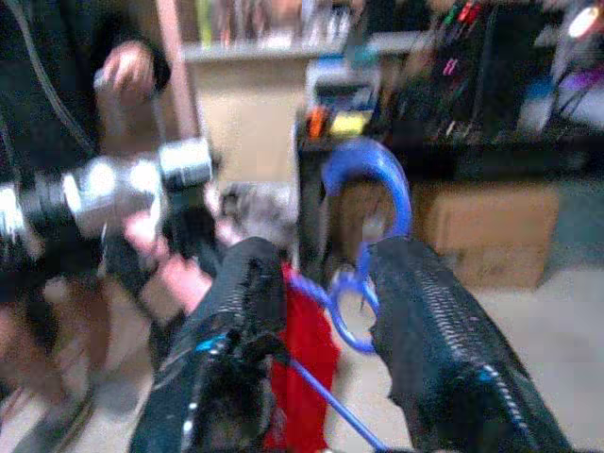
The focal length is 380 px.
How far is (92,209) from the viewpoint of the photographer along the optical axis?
1.363 feet

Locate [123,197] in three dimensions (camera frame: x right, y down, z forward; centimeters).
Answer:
(-20.0, -2.6, 42.3)

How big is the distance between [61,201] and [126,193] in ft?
0.213

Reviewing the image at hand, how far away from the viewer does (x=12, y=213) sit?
391mm

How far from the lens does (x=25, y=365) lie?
991mm

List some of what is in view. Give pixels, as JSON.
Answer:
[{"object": "hook", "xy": [371, 170]}, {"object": "person", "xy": [127, 70]}]

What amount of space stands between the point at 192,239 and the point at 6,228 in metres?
0.187

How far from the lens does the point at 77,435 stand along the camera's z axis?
1101 mm

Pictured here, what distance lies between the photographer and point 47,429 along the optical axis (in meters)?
1.075

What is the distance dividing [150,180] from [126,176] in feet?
0.154

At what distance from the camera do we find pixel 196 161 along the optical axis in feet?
1.214

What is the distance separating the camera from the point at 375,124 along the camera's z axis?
1.424 m

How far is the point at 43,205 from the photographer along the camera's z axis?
0.401m

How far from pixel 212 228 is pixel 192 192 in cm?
5.5

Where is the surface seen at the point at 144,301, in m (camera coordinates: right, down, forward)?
(-0.353, 0.182, 0.849)
